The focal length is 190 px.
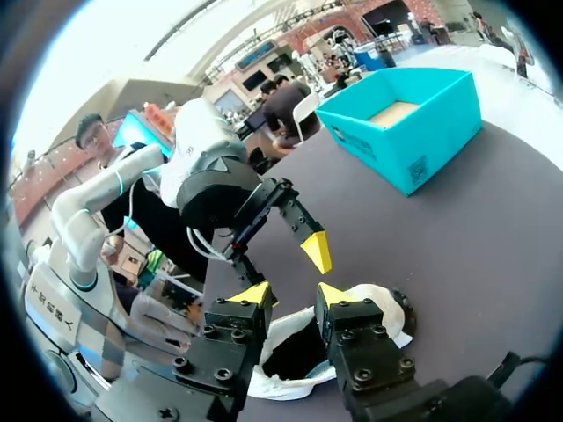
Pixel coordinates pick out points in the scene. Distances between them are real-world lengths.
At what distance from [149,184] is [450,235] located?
84.4 centimetres

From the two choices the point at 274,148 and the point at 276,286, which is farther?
the point at 274,148

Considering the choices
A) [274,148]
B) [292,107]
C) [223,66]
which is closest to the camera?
[292,107]

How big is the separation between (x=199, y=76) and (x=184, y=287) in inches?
293.36

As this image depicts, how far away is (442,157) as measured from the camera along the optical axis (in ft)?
0.82

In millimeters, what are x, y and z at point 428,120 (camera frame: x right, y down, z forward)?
(210, -149, 204)

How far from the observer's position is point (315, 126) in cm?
173.2

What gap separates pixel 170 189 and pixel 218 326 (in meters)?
0.30

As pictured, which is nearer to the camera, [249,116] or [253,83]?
[249,116]

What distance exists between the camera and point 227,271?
0.54 metres

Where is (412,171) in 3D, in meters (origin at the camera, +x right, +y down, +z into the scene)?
(0.195, -0.074, 0.257)

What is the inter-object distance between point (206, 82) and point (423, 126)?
798.7 centimetres

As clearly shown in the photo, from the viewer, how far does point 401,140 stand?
221 millimetres

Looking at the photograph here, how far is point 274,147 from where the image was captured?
83.59 inches

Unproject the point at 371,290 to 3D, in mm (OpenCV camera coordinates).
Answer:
(68, 65, 144)

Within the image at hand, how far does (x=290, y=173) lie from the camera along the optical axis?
0.66 m

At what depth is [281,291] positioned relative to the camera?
13.96 inches

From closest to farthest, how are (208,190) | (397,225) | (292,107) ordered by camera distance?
(208,190) → (397,225) → (292,107)

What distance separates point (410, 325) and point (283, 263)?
289 millimetres

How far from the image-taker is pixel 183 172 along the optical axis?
0.795 ft

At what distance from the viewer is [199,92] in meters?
5.31

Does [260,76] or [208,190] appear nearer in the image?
[208,190]

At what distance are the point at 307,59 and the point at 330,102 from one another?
4865 millimetres
